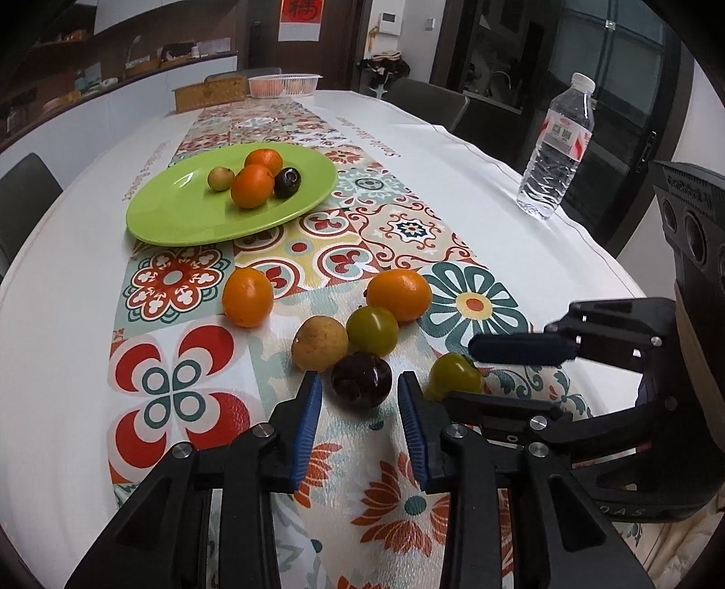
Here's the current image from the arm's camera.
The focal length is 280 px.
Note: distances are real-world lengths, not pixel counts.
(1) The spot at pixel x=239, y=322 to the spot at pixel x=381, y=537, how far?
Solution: 5.0 inches
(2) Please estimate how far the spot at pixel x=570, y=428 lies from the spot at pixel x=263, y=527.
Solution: 4.0 inches
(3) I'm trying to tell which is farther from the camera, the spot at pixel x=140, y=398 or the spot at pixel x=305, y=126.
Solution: The spot at pixel x=305, y=126
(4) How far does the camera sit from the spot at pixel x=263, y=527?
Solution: 1.7 inches
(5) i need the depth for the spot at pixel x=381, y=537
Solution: 3.6 inches
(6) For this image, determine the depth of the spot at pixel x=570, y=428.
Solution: 2.8 inches
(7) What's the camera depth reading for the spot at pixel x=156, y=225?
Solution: 7.3 inches
